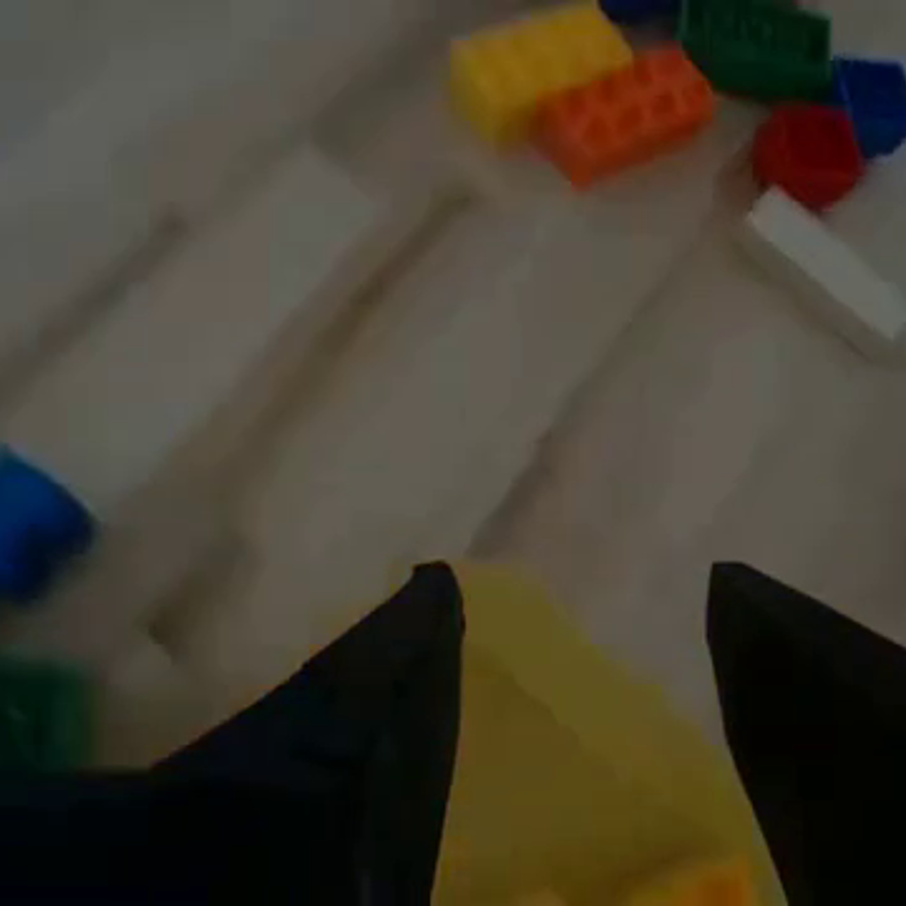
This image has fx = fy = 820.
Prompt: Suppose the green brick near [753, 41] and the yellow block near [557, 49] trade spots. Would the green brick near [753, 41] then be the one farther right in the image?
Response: no

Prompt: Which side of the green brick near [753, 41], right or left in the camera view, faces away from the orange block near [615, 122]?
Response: right

